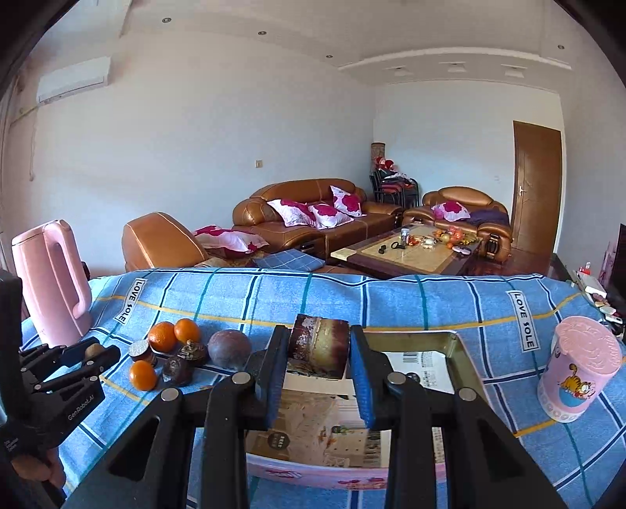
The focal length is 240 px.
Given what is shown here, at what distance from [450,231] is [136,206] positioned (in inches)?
108.74

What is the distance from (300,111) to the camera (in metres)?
2.730

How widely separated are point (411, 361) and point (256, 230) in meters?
2.029

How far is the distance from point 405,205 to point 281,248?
97.99 inches

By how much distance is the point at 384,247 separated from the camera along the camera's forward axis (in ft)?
5.345

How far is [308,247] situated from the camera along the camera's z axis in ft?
6.716

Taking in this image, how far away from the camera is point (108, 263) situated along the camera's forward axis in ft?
5.233

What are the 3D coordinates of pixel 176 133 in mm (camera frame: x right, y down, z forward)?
(-1345, -1315, 1760)

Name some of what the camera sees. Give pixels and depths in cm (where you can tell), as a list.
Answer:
- open pink box (333, 476): 11.1 cm
- brown cylindrical chunk (319, 347): 11.0 cm
- pink lidded cup (579, 368)

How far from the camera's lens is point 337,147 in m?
3.374

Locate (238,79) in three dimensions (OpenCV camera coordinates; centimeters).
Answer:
(-87.4, -216.1, 200.1)

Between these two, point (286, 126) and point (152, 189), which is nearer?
point (152, 189)

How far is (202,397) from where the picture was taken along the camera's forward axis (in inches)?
2.76

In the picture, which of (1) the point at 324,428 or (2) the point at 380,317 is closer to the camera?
(1) the point at 324,428

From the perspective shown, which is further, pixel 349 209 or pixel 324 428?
pixel 349 209

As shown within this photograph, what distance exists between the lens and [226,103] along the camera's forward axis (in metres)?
2.023

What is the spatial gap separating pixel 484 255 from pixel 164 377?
3.202m

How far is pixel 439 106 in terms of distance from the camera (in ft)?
9.817
